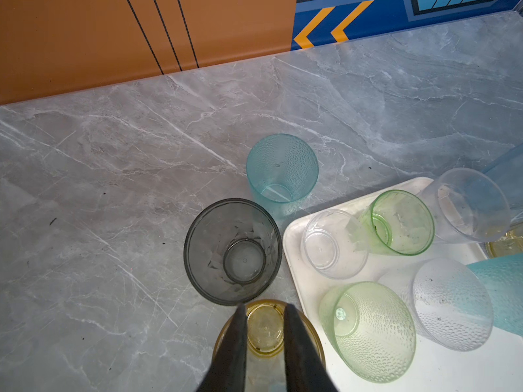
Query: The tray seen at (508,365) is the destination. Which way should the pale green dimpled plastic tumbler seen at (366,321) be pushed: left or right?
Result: right
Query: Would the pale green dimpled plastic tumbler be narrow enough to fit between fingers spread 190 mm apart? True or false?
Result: true
